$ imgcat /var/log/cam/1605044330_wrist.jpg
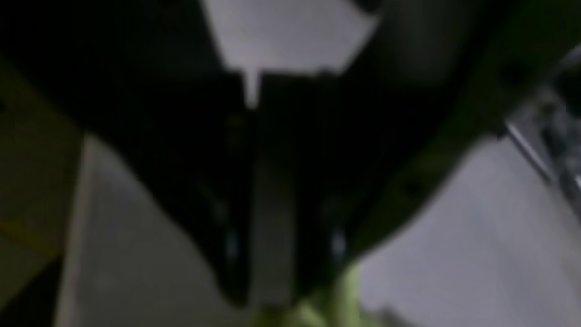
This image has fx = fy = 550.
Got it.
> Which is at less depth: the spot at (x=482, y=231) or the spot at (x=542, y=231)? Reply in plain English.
Looking at the spot at (x=482, y=231) and the spot at (x=542, y=231), what sits nearer the lens is the spot at (x=482, y=231).
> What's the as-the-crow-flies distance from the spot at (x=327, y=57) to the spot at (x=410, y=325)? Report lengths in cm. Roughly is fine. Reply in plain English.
From the spot at (x=327, y=57) to the spot at (x=410, y=325) it is 21 cm.
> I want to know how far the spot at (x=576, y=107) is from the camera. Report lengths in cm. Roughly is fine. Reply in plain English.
The z-distance from the camera to the spot at (x=576, y=107) is 105 cm.
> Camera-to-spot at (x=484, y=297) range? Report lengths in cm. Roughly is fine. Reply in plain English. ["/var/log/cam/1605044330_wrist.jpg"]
The range from the camera to the spot at (x=484, y=297) is 40 cm.
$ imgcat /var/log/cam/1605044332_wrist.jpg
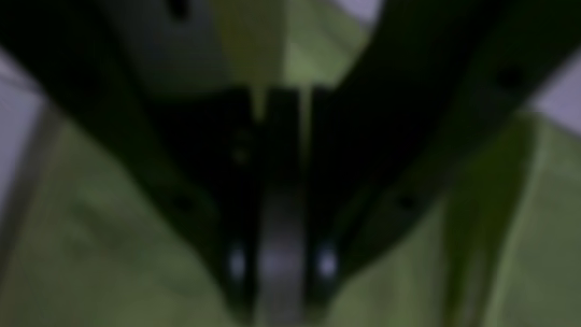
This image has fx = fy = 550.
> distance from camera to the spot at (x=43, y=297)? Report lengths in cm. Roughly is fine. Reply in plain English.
The spot at (x=43, y=297) sits 11 cm from the camera.
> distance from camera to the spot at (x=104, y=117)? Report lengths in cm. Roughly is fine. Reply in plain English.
The image puts the spot at (x=104, y=117) at a depth of 7 cm.
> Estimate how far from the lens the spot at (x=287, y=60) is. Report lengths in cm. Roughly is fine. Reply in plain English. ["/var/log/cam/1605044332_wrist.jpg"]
The distance from the camera to the spot at (x=287, y=60) is 16 cm.
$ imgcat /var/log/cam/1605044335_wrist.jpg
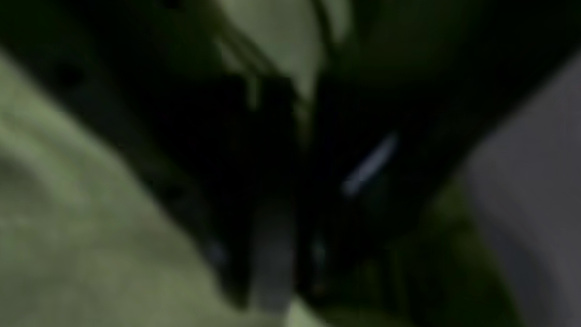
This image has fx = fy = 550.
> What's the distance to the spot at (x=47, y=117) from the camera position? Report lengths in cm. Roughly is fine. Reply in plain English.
The z-distance from the camera to the spot at (x=47, y=117) is 14 cm.
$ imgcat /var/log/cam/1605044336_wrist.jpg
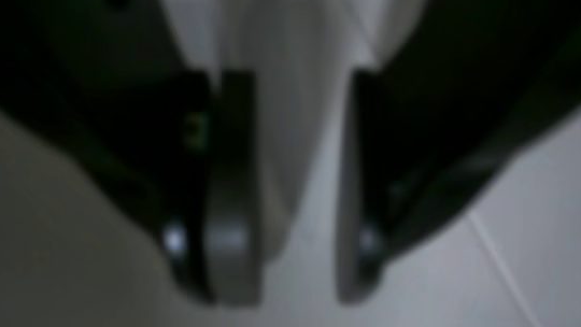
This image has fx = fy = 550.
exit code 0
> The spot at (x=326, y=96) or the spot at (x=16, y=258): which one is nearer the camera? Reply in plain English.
Checking the spot at (x=326, y=96) against the spot at (x=16, y=258), the one with less depth is the spot at (x=16, y=258).
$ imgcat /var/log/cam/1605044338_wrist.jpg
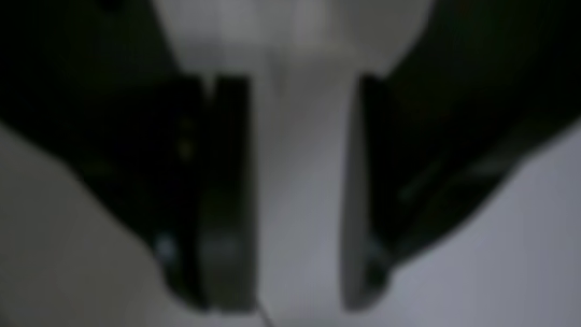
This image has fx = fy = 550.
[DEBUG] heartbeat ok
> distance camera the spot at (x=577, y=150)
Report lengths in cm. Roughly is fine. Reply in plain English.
From where the picture was taken, the spot at (x=577, y=150) is about 22 cm away.
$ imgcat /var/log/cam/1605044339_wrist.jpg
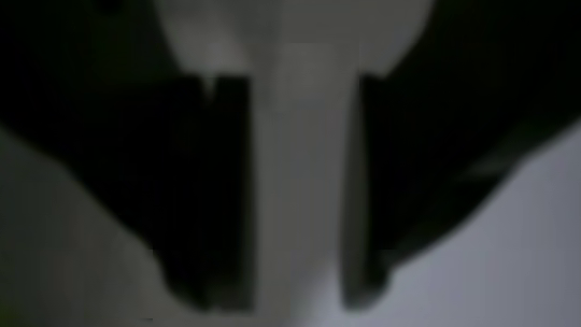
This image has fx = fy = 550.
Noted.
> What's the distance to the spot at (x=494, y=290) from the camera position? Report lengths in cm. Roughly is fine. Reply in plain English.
The camera depth at the spot at (x=494, y=290) is 22 cm.
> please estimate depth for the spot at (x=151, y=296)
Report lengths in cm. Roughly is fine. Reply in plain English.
The camera depth at the spot at (x=151, y=296) is 15 cm.
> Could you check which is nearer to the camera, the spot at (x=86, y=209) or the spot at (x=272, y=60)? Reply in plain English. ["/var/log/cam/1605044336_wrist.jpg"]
Between the spot at (x=86, y=209) and the spot at (x=272, y=60), the lens is nearest to the spot at (x=86, y=209).
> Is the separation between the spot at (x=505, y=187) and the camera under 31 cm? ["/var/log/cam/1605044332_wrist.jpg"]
yes
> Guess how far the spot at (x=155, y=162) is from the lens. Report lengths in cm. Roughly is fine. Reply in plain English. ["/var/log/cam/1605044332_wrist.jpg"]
Along the camera's viewing axis, the spot at (x=155, y=162) is 8 cm out.
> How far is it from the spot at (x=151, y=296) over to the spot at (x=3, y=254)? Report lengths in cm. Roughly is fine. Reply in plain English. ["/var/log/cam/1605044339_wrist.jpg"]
distance from the spot at (x=151, y=296) to the spot at (x=3, y=254) is roughly 4 cm
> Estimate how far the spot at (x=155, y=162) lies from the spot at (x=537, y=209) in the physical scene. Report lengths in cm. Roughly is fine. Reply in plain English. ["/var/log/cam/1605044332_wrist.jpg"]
distance from the spot at (x=537, y=209) to the spot at (x=155, y=162) is roughly 16 cm
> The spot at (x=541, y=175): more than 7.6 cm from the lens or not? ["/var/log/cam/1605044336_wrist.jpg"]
yes
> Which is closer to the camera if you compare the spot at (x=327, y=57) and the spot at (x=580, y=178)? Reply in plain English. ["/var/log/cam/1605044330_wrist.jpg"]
In the depth comparison of the spot at (x=327, y=57) and the spot at (x=580, y=178), the closer one is the spot at (x=327, y=57).
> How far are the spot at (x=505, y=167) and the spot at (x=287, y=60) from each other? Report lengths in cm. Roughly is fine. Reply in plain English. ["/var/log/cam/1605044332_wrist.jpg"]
The straight-line distance between the spot at (x=505, y=167) and the spot at (x=287, y=60) is 9 cm.
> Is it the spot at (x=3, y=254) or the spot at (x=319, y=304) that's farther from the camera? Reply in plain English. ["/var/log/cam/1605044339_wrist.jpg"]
Between the spot at (x=3, y=254) and the spot at (x=319, y=304), the more distant from the lens is the spot at (x=319, y=304).
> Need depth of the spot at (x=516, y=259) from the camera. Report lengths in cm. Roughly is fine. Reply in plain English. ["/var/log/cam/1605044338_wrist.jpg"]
Along the camera's viewing axis, the spot at (x=516, y=259) is 20 cm out.
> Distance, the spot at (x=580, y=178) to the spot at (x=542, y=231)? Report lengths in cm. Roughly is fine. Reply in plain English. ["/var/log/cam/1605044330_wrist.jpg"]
Between the spot at (x=580, y=178) and the spot at (x=542, y=231), the distance is 33 cm.
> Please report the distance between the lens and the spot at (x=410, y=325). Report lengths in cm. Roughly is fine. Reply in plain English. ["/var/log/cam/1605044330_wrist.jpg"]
The spot at (x=410, y=325) appears at a camera distance of 29 cm.
